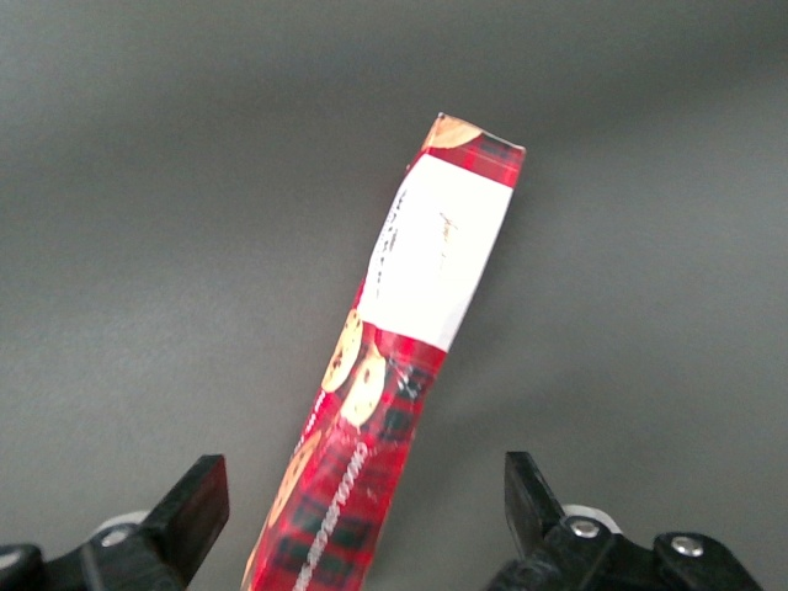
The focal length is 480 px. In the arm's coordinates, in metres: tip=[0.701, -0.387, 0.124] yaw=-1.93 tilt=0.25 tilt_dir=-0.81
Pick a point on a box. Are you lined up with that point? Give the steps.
Box: pixel (394, 369)
Spot straight below the gripper: (358, 433)
Offset right in the image: about 0.015 m
Offset up in the image: about 0.025 m
Image right, in the arm's axes = (cos(yaw), sin(yaw)) = (cos(-1.93), sin(-1.93)) = (-0.352, -0.936)
Image up, in the arm's axes = (-sin(yaw), cos(yaw)) = (0.936, -0.352)
Move = offset right * image right + offset up * image up = 0.015 * (-0.352, -0.936) + 0.025 * (0.936, -0.352) = (0.018, -0.023) m
Target = tip + move = (0.701, -0.387) + (0.018, -0.023) = (0.719, -0.410) m
Distance to move = sqrt(0.018^2 + (-0.023)^2) = 0.029 m
Lined up (within 0.02 m)? 0.029 >= 0.02, so no
